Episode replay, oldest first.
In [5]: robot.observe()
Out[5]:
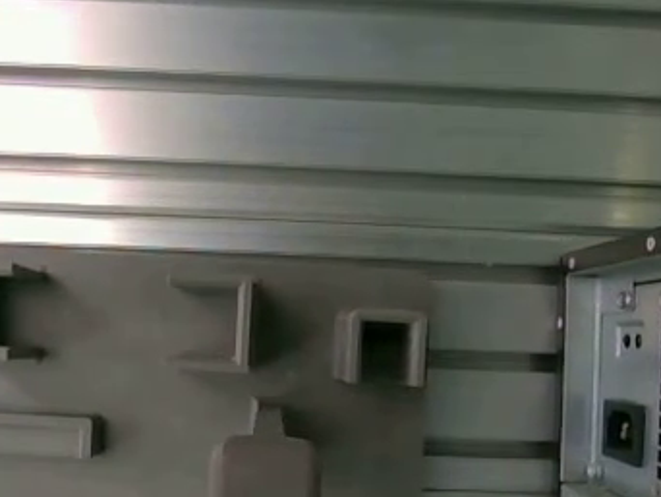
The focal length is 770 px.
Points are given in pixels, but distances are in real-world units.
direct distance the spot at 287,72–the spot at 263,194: 0.056 m
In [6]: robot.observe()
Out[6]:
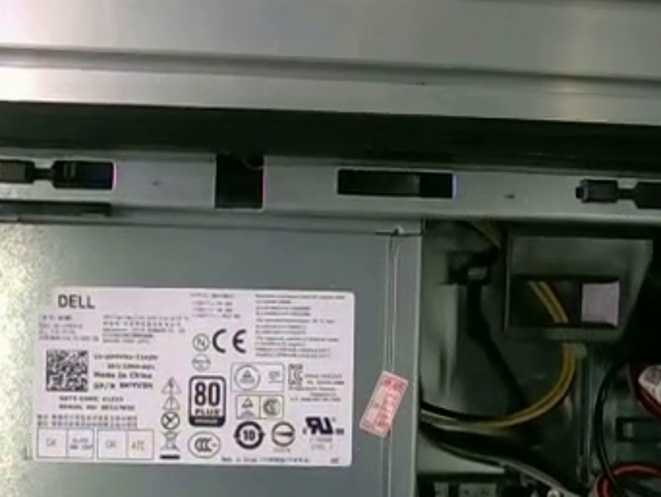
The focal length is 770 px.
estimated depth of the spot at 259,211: 0.182 m
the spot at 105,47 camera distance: 0.351 m
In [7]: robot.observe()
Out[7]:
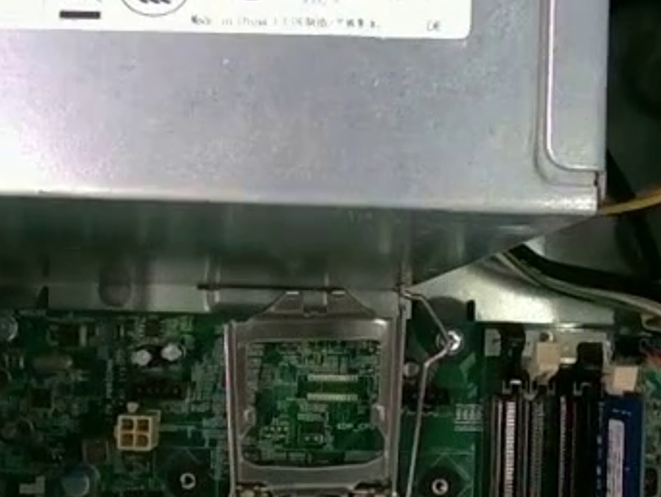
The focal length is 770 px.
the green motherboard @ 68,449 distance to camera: 0.219 m
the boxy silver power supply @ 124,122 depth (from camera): 0.088 m
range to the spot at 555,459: 0.223 m
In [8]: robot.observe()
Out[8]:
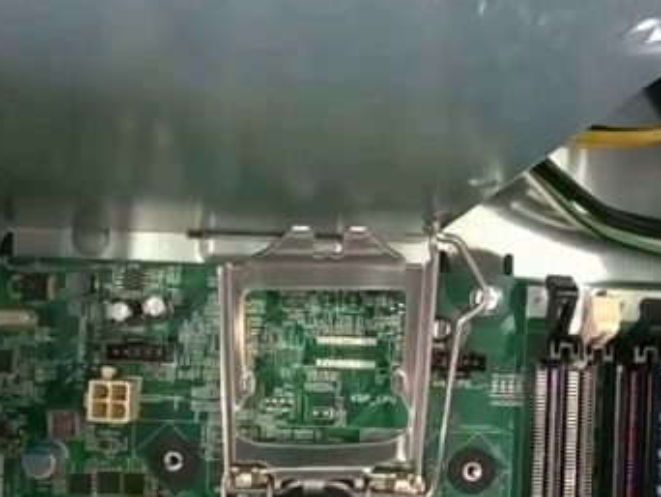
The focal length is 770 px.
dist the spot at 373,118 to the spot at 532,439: 0.123 m
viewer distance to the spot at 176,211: 0.167 m
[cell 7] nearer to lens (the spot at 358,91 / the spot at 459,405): the spot at 358,91
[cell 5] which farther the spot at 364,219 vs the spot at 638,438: the spot at 364,219
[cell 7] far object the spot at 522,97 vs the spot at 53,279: the spot at 53,279
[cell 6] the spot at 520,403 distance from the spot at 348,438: 0.176 m
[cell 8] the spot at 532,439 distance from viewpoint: 0.191 m
